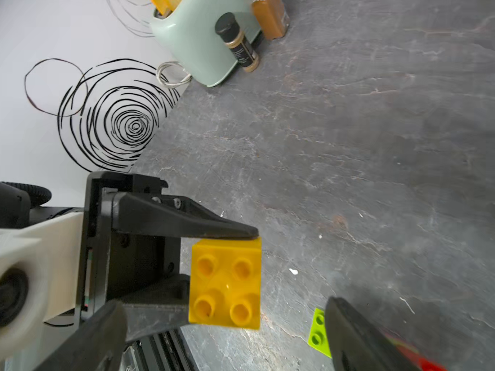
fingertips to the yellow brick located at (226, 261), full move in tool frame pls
0 mm left, then 5 mm up, then 20 mm forward

